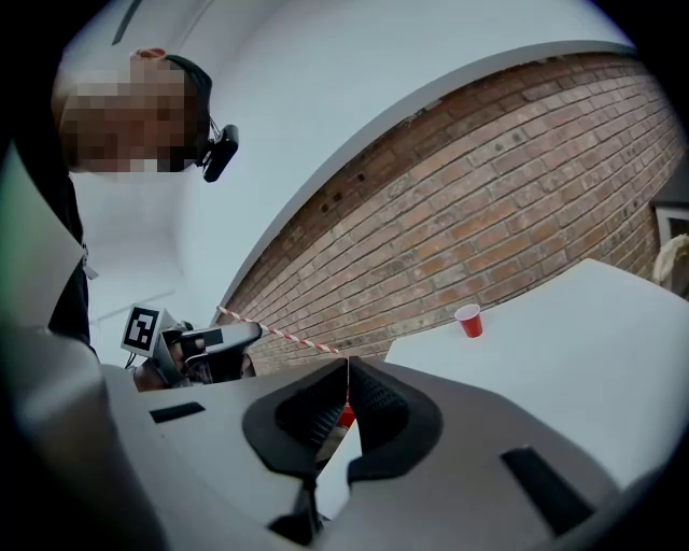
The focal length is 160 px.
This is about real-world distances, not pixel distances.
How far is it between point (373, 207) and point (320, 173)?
230 mm

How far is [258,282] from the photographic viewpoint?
1.078 metres

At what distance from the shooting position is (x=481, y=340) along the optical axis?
36.8cm

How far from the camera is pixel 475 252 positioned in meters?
0.458

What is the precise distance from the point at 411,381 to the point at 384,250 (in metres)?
0.569

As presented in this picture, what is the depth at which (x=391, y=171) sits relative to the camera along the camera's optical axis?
517 millimetres

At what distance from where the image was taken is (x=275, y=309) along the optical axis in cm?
106.3

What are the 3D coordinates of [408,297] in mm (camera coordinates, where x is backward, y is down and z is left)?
(-607, 82, -241)

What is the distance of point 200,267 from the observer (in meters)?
1.298

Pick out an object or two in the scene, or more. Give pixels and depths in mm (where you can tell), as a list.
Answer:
- red cup (469, 320): 382 mm
- straw (285, 336)

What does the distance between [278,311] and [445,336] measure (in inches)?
38.67

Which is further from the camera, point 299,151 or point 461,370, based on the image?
point 299,151

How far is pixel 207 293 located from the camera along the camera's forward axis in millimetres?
1372

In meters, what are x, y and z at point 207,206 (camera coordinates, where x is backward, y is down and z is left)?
(-0.943, -0.531, 1.047)

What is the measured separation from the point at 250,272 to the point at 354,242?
2.888 ft

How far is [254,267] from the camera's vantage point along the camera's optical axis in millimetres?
1057

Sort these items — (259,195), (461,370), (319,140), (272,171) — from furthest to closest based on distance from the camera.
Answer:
(259,195) → (272,171) → (319,140) → (461,370)

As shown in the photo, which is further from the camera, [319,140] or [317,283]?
[317,283]
